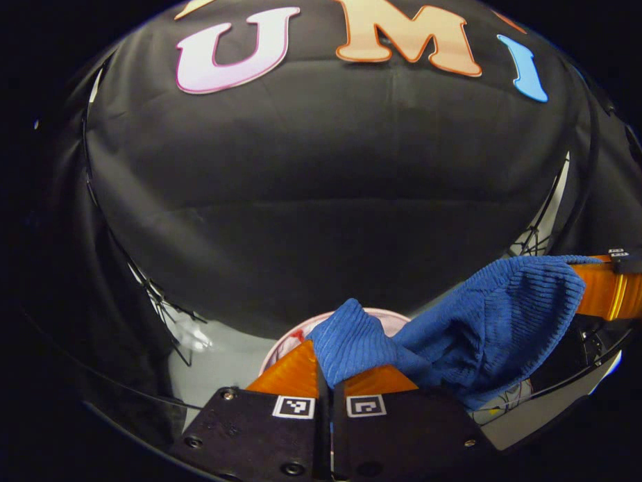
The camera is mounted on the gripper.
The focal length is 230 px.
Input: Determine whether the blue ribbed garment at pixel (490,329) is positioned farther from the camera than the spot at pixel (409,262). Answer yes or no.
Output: no
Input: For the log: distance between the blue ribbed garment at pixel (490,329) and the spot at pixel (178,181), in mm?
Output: 603
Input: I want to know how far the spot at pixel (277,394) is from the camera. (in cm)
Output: 7.6
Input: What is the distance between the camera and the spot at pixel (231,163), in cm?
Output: 40.5
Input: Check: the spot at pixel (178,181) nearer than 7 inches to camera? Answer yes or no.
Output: no
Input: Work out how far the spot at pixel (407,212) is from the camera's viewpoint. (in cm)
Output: 45.7
